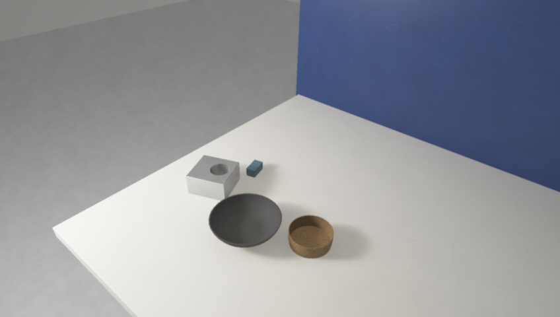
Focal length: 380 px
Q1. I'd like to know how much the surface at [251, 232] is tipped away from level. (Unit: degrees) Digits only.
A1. 0

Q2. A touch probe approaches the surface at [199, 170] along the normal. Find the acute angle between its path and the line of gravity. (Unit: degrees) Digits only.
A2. 0

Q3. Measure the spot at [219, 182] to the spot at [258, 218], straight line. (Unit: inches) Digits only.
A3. 5

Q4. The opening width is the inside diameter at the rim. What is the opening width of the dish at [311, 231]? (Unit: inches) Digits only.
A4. 4

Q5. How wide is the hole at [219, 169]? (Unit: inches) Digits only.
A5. 2

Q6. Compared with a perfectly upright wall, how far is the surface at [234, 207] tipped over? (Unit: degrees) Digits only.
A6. 44

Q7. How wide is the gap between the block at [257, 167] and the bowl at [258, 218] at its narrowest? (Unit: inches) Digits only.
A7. 4

